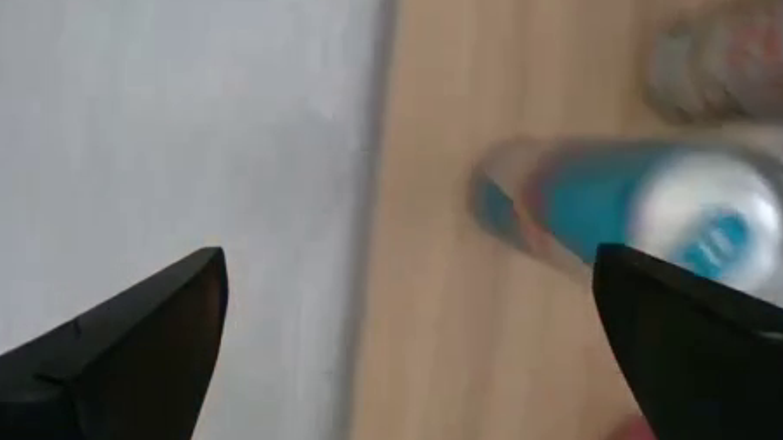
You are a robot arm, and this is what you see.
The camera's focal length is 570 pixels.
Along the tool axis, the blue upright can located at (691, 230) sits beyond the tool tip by 3.9 cm.
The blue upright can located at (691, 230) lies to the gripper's right.
